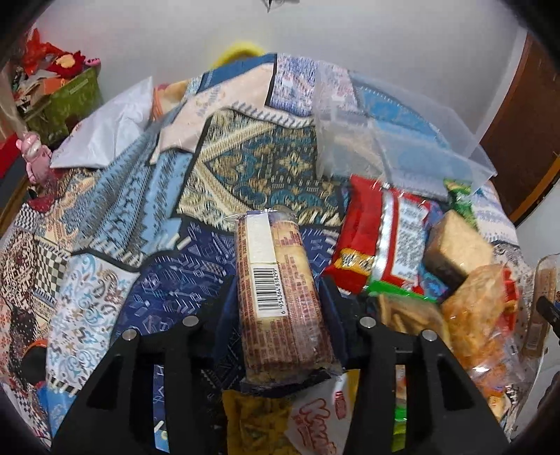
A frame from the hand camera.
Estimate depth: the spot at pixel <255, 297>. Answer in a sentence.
The spot at pixel <255, 297> has a depth from the camera of 4.0 in.
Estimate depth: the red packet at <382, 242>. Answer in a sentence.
The red packet at <382, 242> has a depth from the camera of 6.0 in.
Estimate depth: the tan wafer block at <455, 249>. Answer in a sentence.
The tan wafer block at <455, 249> has a depth from the camera of 5.8 in.
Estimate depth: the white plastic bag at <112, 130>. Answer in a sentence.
The white plastic bag at <112, 130> has a depth from the camera of 17.8 in.
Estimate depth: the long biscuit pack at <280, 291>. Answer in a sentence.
The long biscuit pack at <280, 291> has a depth from the camera of 4.2 in.
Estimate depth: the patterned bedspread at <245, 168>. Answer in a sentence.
The patterned bedspread at <245, 168> has a depth from the camera of 9.5 in.
